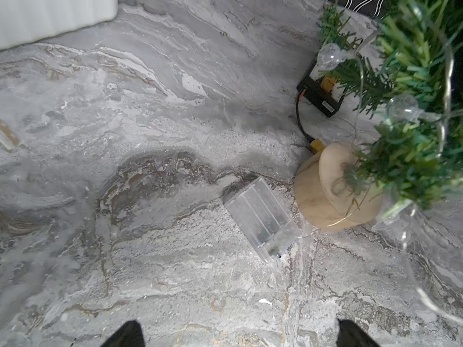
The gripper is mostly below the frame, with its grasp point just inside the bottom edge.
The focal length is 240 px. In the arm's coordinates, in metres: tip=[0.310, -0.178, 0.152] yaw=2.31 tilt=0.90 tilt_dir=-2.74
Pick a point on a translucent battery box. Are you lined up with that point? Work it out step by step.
Translucent battery box: pixel (264, 221)
Going straight down, the gripper lands at: (182, 315)
Error right in the image ≈ 0.075 m
Error up in the image ≈ 0.085 m
Image right, in the arm's axes = (cos(yaw), sin(yaw)) = (cos(2.31), sin(2.31)) = (-0.674, 0.739)
Image up, in the arm's axes = (-sin(yaw), cos(yaw)) = (-0.739, -0.674)
Move = error right · image right + error up · image up = 0.075 · (-0.674, 0.739) + 0.085 · (-0.739, -0.674) = (-0.113, -0.002) m
Target = tip + move = (0.310, -0.178) + (-0.113, -0.002) = (0.197, -0.180) m
Length of the move = √((-0.113)² + (-0.002)²) = 0.113 m
Lined up (within 0.02 m)? 0.113 ≥ 0.02, so no
